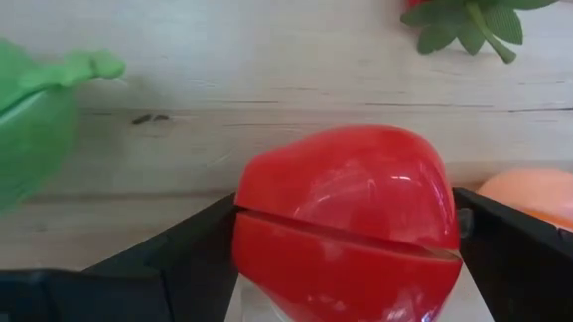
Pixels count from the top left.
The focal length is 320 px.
Operator: How far would my fingertips travel in a straight line to get to the red toy fruit at column 347, row 217? I need it in mm. Digits only.
Robot: 35
